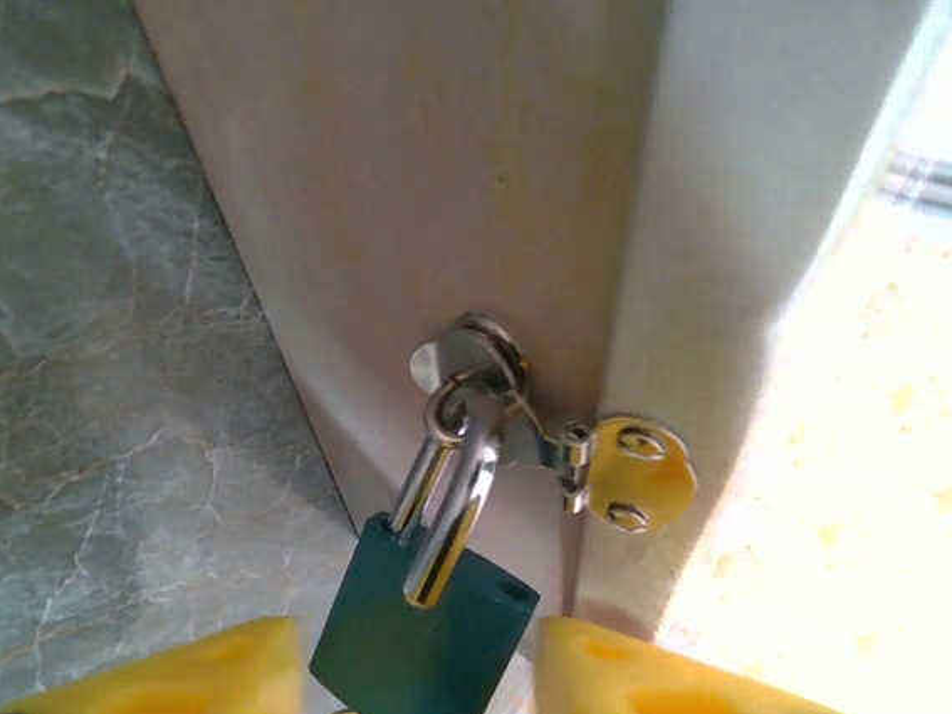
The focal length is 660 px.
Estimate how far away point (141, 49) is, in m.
0.09
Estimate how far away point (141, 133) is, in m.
0.09
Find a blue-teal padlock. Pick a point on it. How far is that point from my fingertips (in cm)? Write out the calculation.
Where the fingertips would meet: at (414, 649), depth ≈ 9.4 cm
Blue-teal padlock: at (427, 620), depth ≈ 8.9 cm
Forward = object depth - fingertip depth = 8.9 - 9.4 = -0.5 cm
Right of the fingertips ≈ 0.2 cm
Down from the fingertips ≈ -0.6 cm
Total distance = sqrt(forward^2 + right^2 + down^2) = sqrt((-0.5)^2 + 0.2^2 + (-0.6)^2) = 0.8 cm
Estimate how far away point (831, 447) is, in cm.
60.8
